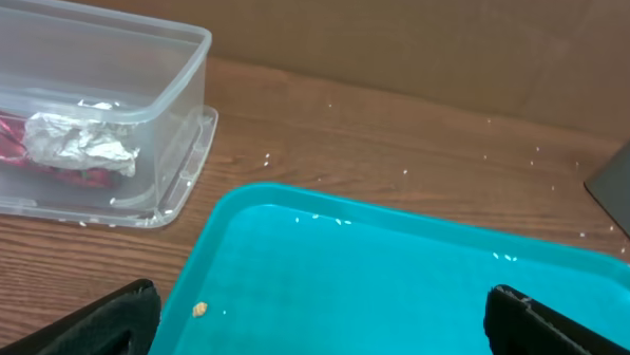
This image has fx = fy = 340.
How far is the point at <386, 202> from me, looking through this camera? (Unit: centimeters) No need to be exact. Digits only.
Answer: 36
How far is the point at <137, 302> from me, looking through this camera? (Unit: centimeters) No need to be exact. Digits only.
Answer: 9
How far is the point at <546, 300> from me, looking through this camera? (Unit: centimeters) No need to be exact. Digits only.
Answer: 29
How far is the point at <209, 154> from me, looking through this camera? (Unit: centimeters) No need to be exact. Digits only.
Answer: 37
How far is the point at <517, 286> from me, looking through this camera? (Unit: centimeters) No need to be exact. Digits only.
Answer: 30
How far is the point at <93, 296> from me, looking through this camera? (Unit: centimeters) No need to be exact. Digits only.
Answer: 23
